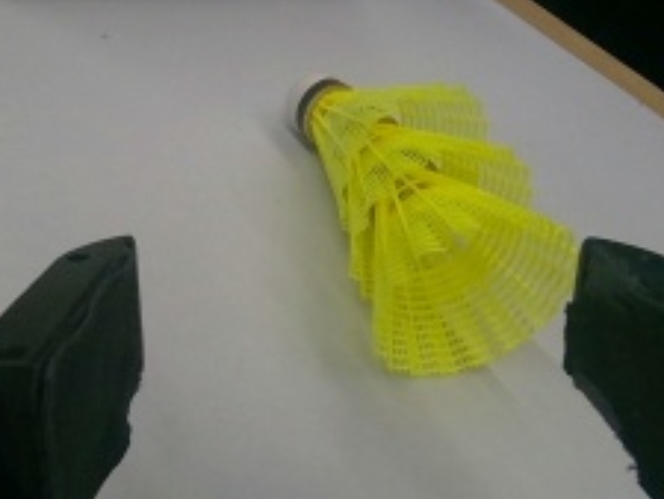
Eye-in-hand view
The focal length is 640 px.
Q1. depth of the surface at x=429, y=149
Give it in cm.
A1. 20.7 centimetres.

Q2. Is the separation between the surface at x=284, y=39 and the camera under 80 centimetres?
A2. Yes.

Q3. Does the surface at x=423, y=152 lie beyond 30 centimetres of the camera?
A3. No.

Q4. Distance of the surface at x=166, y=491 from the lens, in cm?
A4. 15.4 centimetres.

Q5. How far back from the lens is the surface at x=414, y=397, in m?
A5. 0.197 metres.

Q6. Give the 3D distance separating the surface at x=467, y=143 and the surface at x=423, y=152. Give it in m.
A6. 0.014 metres.

